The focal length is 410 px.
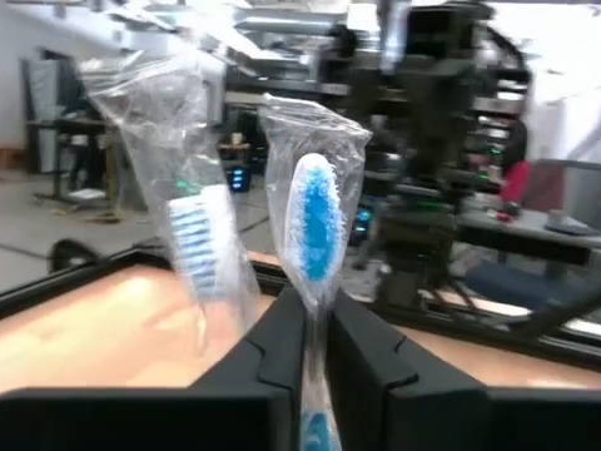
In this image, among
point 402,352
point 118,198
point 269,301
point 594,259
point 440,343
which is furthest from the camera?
point 118,198

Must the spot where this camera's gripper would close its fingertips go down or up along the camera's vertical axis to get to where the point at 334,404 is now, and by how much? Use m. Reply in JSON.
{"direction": "down", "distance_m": 0.019}

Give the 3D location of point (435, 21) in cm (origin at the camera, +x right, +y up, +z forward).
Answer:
(12.2, 18.5, 37.7)

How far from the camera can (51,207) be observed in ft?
13.07

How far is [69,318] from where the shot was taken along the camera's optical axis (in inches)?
14.49

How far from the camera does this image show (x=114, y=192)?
4220 millimetres

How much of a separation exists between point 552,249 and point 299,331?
3.388ft

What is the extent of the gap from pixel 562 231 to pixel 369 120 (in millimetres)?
803

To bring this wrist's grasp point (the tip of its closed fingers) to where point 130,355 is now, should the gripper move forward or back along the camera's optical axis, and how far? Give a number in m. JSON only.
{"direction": "forward", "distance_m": 0.218}

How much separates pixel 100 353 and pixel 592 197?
239.9 cm

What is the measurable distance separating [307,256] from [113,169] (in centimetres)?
462.6

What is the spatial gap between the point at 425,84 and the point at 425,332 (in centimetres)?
27.3

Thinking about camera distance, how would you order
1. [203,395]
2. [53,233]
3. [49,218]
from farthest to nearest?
[49,218] > [53,233] > [203,395]

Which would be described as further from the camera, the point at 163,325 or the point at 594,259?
the point at 594,259

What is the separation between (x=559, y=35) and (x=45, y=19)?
18.276 ft

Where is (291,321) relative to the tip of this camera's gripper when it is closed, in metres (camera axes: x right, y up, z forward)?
(-0.004, 0.001, -0.028)

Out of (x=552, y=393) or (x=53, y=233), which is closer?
(x=552, y=393)

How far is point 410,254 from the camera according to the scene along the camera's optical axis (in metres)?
0.49

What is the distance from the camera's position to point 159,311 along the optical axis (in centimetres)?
41.6

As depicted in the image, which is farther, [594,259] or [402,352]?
[594,259]

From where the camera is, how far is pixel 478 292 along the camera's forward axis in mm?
1787

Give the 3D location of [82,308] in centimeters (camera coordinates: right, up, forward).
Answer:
(-22.1, -8.4, 39.1)

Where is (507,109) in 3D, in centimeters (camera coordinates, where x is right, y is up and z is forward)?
(17.5, 9.8, 35.7)

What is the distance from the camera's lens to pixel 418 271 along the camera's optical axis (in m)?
0.49

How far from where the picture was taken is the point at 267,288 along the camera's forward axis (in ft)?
1.69

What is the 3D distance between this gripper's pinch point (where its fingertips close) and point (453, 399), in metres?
0.07

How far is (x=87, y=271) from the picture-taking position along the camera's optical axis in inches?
17.80
